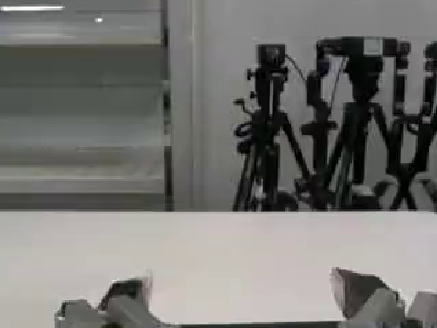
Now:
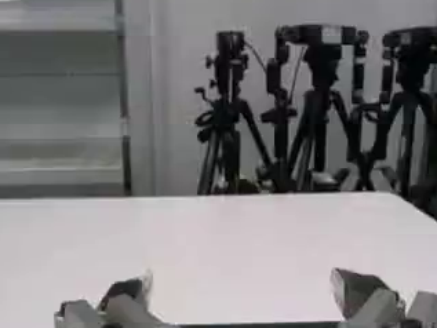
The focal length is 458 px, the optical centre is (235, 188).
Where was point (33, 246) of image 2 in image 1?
[83, 256]
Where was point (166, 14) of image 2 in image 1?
[207, 26]
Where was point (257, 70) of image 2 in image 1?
[297, 83]
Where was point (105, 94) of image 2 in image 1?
[148, 105]
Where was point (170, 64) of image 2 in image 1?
[210, 75]
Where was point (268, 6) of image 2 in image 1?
[308, 17]
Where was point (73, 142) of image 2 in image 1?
[115, 151]
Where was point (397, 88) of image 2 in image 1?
out of view
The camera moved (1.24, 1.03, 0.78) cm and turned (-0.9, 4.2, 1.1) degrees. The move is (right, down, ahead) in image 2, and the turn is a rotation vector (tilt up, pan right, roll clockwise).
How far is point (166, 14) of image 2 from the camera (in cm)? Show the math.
In image 1: (207, 26)
Lens distortion: small
With the camera's turn undone = (207, 26) rotated by (0.9, -4.2, -1.1) degrees = (170, 18)
Parallax in x = 170 - 166 = 4 px, too small to triangulate
Depth by eye ~ 159.1 cm
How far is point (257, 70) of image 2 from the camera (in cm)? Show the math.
In image 1: (297, 83)
Lens distortion: small
With the camera's turn undone = (297, 83) rotated by (0.9, -4.2, -1.1) degrees = (261, 75)
Parallax in y = 75 - 70 = 5 px, too small to triangulate
Depth by eye ~ 166.2 cm
